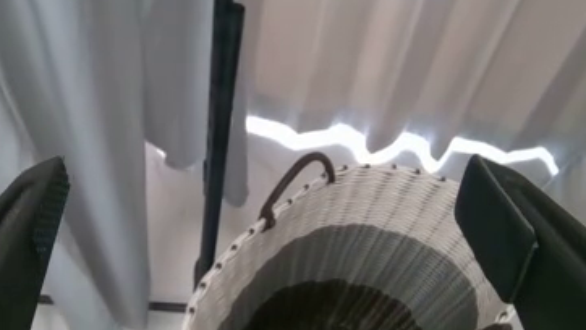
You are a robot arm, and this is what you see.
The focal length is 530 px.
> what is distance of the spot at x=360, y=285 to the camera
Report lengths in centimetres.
The spot at x=360, y=285 sits about 103.9 centimetres away.
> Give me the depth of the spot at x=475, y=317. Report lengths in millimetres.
Roughly 810 millimetres.
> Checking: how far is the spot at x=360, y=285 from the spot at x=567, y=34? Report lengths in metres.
Somewhere around 0.777 metres.
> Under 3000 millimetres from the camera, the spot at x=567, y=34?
Yes.
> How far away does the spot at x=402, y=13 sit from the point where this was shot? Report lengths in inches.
It's about 50.3 inches away.
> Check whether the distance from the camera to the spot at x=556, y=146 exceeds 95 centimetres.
Yes.
